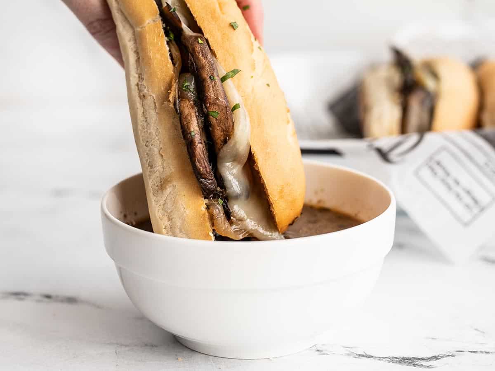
bigger one? the bowl rim vs the portobello mushroom slice seen at (195, 134) Answer: The bowl rim.
Tell me if the white ceramic bowl would slide into a 5 centimetres opening without touching the sides. (Y/N) Answer: N.
